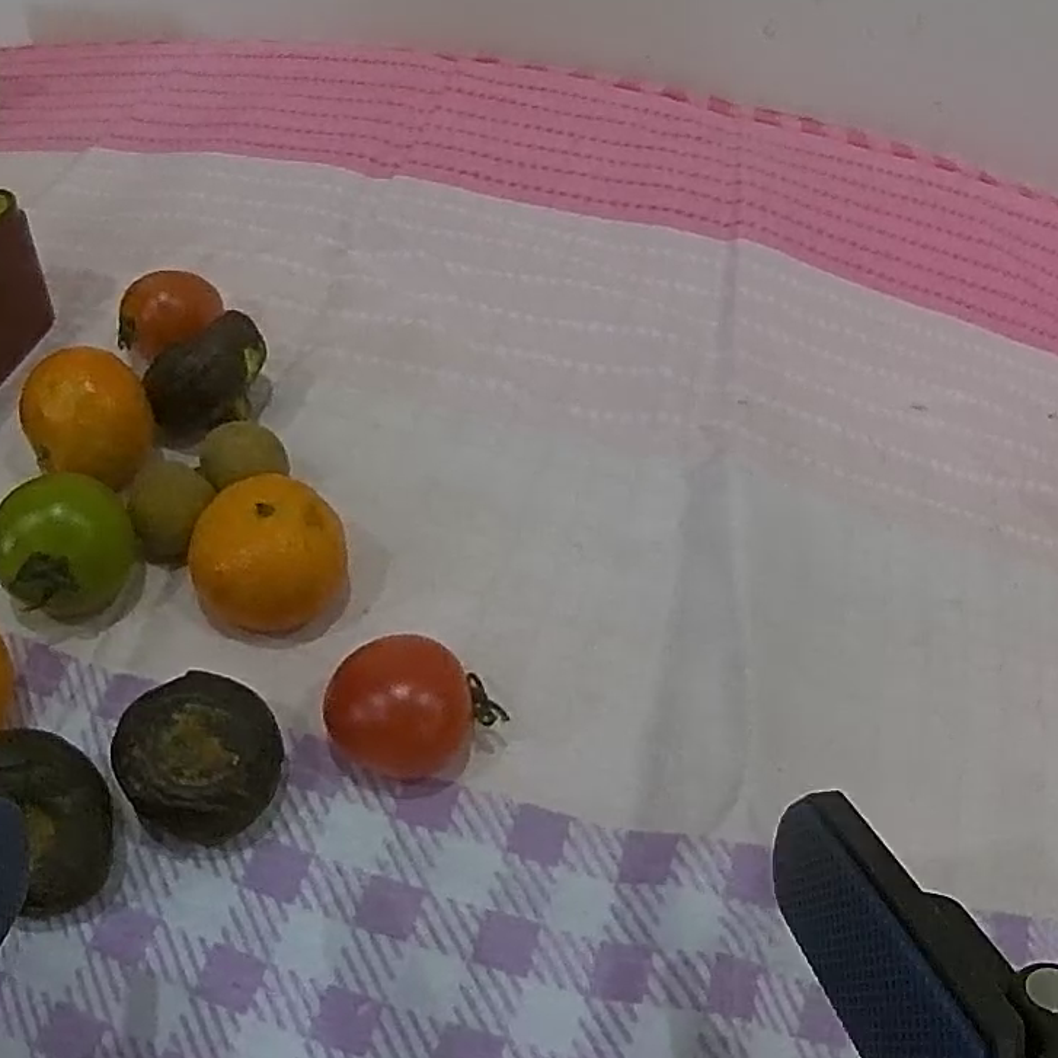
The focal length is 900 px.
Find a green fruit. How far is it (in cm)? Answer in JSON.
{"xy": [58, 530], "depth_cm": 20.8}
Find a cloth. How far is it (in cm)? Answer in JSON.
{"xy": [795, 459], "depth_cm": 26.1}
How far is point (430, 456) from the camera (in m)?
0.26
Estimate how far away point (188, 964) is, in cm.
17.3
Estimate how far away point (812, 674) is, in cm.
21.5
